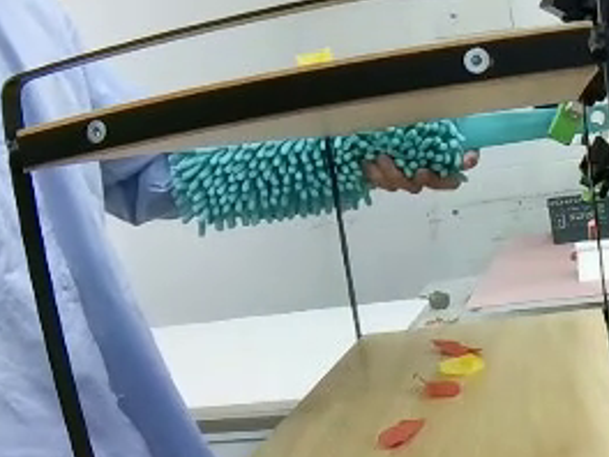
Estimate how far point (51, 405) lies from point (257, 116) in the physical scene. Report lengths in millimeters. Somewhere around 336 millimeters.
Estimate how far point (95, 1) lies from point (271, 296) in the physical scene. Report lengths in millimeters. Somewhere around 1307 millimeters.
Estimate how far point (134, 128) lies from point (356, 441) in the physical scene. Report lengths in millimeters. Somewhere around 227 millimeters.
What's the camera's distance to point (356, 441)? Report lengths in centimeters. It's about 43.1 centimeters away.
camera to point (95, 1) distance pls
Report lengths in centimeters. Maybe 219.4 centimeters.
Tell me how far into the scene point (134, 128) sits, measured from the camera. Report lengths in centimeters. Looks like 27.8 centimeters.
